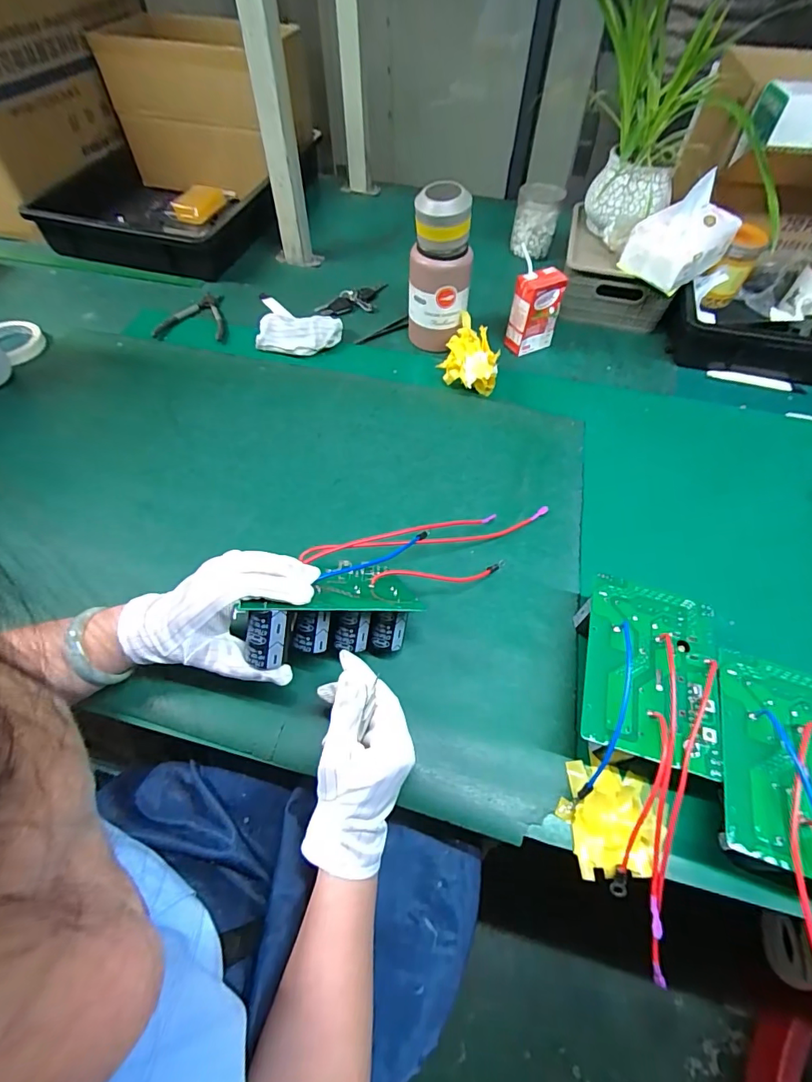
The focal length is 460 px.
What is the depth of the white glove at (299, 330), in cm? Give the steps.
Edge pixels: (259, 323), (342, 337)
Real size parallel to the image plane ≈ 13.7 cm
Size in the image = √((342 − 259)² + (337 − 323)²) = 84 px
Depth = focal length × real size ÷ size in the image = 460 × 13.7 ÷ 84 = 75.0 cm
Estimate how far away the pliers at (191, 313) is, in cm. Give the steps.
Edge pixels: (152, 331), (227, 334)
Real size parallel to the image plane ≈ 12.4 cm
Size in the image = √((227 − 152)² + (334 − 331)²) = 75 px
Depth = focal length × real size ÷ size in the image = 460 × 12.4 ÷ 75 = 76.1 cm
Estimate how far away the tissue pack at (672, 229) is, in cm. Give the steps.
Edge pixels: (714, 167), (623, 275)
Real size parallel to the image plane ≈ 20.4 cm
Size in the image = √((714 − 623)² + (275 − 167)²) = 141 px
Depth = focal length × real size ÷ size in the image = 460 × 20.4 ÷ 141 = 66.6 cm
